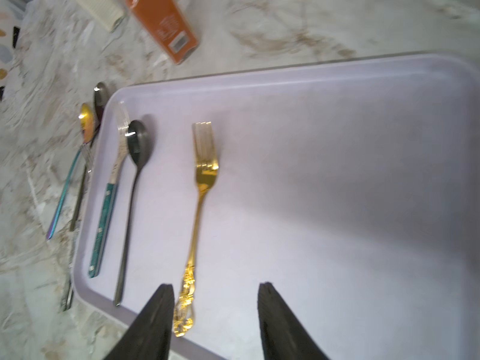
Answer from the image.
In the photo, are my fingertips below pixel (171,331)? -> No
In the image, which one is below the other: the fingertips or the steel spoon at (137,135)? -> The fingertips
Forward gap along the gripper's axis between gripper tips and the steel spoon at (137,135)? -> Approx. 6.9 inches
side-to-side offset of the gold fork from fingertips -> Left 0.5 inches
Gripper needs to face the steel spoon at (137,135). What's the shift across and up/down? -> Left 3.8 inches; up 0.9 inches
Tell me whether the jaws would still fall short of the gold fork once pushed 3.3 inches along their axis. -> Yes
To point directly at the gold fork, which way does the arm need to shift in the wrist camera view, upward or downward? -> Up
